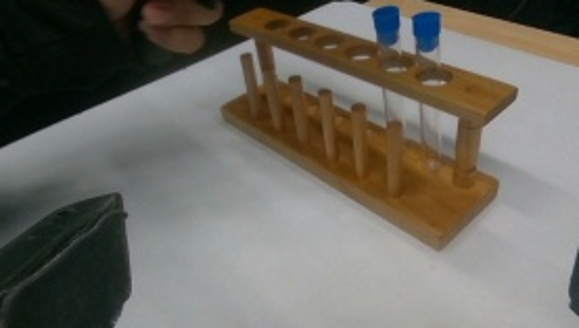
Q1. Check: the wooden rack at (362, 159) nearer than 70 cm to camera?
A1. yes

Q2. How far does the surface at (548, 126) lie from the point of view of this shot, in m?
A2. 0.361 m

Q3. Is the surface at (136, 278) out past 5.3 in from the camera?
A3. yes

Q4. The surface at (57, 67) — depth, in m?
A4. 0.281 m

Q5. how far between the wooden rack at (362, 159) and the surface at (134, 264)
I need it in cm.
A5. 17.0 cm

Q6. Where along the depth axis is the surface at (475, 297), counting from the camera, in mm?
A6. 250 mm

